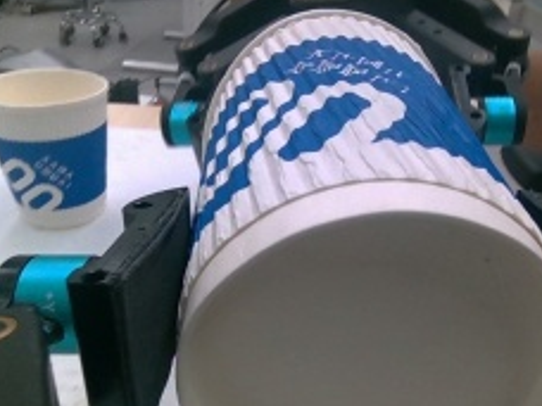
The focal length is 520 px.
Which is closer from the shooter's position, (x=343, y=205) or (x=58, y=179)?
(x=343, y=205)

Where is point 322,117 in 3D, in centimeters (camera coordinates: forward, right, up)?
(8.6, 0.9, 1.4)

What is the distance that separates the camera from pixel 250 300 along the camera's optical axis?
0.070 metres

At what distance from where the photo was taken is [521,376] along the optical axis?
0.246 feet

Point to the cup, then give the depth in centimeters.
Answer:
(360, 293), 7.0 centimeters

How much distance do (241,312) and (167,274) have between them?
0.021 metres

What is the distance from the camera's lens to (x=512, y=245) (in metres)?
0.066

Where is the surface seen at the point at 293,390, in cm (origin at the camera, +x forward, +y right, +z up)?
(7.7, 0.3, -2.8)

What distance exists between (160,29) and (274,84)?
3.674m

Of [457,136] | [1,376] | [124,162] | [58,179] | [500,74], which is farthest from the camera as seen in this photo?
[124,162]

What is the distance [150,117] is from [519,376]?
524mm

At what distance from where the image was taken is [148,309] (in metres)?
0.079

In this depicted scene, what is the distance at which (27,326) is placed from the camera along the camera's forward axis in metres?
0.072

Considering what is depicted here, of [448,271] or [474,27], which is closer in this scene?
[448,271]

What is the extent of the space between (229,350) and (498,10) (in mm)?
168

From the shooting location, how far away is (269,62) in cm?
12.2

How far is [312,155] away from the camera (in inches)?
3.04

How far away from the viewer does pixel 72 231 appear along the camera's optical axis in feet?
1.183
